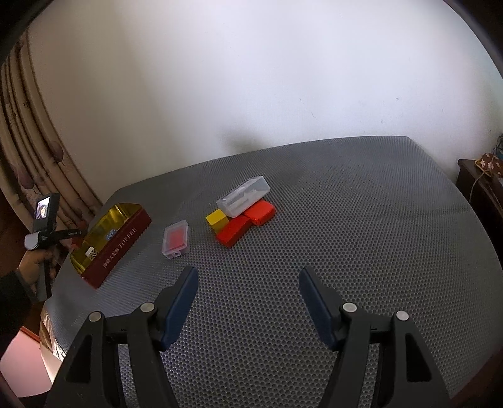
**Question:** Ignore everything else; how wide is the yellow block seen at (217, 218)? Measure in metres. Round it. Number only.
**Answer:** 0.03

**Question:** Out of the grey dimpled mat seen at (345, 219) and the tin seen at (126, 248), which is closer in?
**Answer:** grey dimpled mat

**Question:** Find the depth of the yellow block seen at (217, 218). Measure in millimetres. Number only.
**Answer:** 329

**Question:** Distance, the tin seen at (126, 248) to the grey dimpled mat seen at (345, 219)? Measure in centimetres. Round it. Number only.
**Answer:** 49

